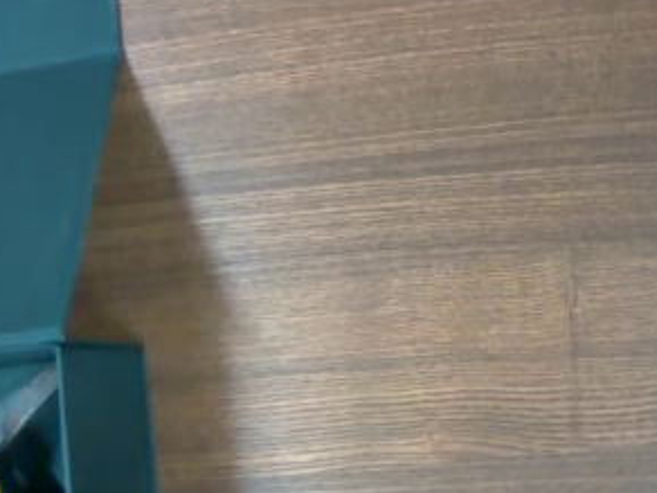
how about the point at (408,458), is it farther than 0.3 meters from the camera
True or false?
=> True
